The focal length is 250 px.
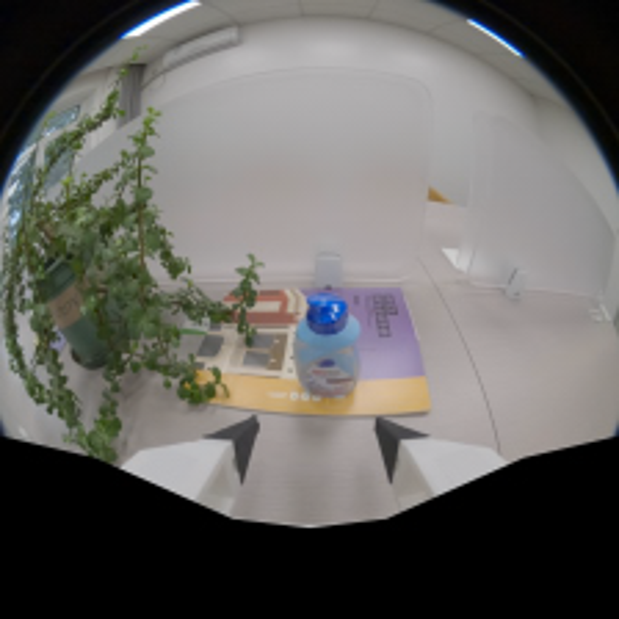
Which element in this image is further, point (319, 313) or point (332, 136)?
point (332, 136)

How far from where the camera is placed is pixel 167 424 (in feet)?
0.644

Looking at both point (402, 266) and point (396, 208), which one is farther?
point (402, 266)

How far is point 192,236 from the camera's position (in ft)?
1.125

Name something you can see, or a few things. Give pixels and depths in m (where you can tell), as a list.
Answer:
- white bench (526,374)
- poster (363,363)
- leafy plant (98,263)
- baby powder bottle (327,349): 0.167 m
- printed mat (391,363): 0.244 m

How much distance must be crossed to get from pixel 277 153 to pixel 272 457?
0.344 meters

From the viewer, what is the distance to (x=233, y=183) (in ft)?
0.958

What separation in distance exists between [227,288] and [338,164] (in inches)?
9.75

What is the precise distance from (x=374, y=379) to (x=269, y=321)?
0.479 feet

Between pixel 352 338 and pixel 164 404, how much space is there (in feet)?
0.688

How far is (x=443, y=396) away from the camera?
212 millimetres

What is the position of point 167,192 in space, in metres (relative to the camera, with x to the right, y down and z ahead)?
(-0.220, -0.184, 0.291)

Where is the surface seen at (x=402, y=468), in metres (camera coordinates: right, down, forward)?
(0.041, 0.069, 0.084)

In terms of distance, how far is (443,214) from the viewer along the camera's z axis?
65.7cm

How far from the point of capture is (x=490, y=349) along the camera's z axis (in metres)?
0.250

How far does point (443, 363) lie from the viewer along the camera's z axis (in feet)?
0.798

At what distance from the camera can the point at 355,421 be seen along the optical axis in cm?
20.3

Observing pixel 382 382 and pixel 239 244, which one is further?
pixel 239 244
